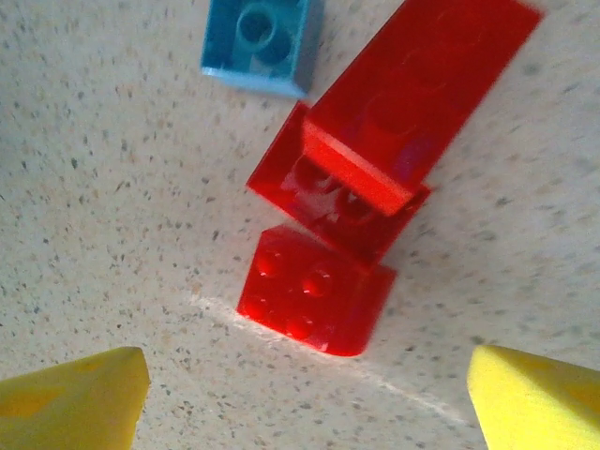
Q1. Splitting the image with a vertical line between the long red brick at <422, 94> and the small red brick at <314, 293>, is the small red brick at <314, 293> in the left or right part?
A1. left

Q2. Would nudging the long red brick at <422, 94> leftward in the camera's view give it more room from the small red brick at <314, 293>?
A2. no

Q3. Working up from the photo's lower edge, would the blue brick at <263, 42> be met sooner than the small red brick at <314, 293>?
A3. no

